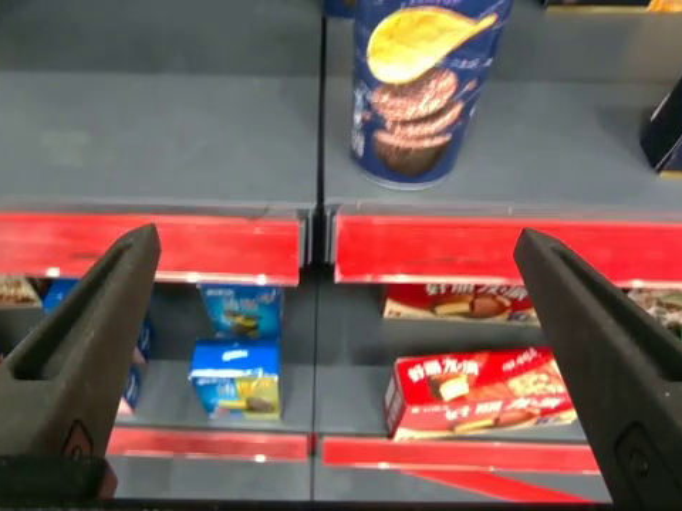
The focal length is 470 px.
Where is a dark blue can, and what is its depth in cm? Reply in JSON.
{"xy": [425, 40], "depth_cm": 22.6}
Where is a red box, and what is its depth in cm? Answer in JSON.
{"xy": [459, 392], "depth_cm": 51.7}
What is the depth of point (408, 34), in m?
0.227
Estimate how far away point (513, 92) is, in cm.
34.9
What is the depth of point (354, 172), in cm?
30.6
